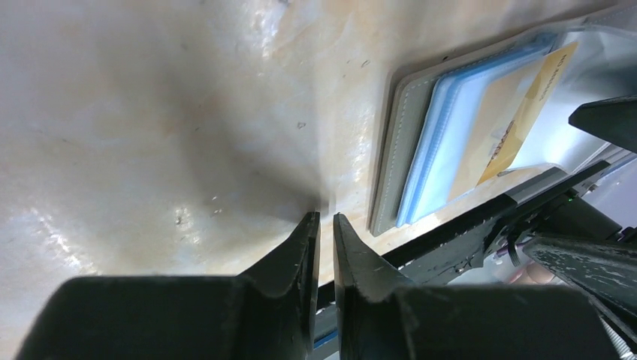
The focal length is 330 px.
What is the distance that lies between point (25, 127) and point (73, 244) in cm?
4.1

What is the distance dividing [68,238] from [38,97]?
0.045m

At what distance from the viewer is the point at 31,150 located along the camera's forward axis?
0.238 feet

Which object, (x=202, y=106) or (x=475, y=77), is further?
(x=475, y=77)

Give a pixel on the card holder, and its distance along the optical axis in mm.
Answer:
[390, 151], 140 mm

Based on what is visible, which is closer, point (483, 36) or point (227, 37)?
point (227, 37)

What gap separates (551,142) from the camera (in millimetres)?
202

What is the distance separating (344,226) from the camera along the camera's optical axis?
0.396 ft

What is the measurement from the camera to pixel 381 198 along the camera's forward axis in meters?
0.163

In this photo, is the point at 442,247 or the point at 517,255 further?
the point at 517,255

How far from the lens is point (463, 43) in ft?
0.403

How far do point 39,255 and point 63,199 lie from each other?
0.022 m

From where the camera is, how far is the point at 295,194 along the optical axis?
132 mm

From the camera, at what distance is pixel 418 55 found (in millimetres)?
115

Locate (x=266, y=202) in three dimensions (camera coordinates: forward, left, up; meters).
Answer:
(0.126, 0.022, -0.009)

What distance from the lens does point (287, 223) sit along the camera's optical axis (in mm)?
143

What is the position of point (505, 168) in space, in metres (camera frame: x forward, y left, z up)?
(0.199, -0.112, 0.007)

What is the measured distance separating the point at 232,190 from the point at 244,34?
53 millimetres
